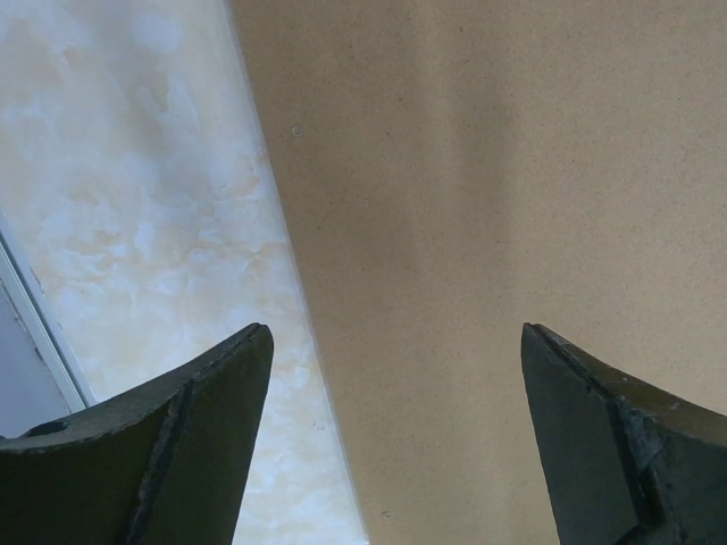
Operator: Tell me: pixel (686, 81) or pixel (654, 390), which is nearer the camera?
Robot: pixel (654, 390)
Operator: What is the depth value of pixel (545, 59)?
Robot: 17.2 cm
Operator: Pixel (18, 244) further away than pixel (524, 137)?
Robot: yes
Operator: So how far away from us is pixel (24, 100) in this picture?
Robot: 19.5 cm
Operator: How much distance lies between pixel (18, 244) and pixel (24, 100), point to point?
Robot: 6.2 cm
